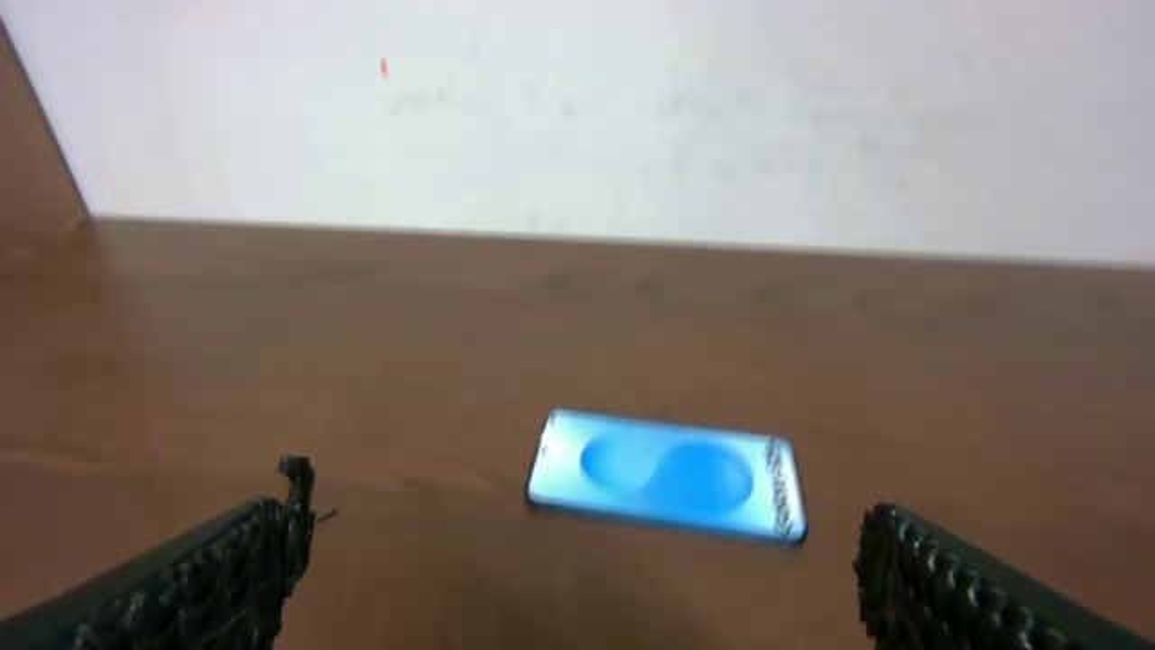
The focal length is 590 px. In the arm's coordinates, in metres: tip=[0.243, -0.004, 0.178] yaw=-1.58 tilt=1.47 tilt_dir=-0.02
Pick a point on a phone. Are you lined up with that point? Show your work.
Phone: at (695, 477)
Where the gripper would land if lowered vertically: below the image
Gap right in the image ≈ 0.076 m
Gap up in the image ≈ 0.186 m
Image right, in the arm's axes = (cos(yaw), sin(yaw)) = (cos(-1.58), sin(-1.58)) = (-0.009, -1.000)
Image up, in the arm's axes = (-sin(yaw), cos(yaw)) = (1.000, -0.009)
Move = gap right × image right + gap up × image up = 0.076 × (-0.009, -1.000) + 0.186 × (1.000, -0.009) = (0.185, -0.078) m
New position = tip + move = (0.243, -0.004) + (0.185, -0.078) = (0.428, -0.082) m
Distance to move = √(0.185² + (-0.078)²) = 0.201 m
Lined up (within 0.02 m)? 0.201 ≥ 0.02, so no
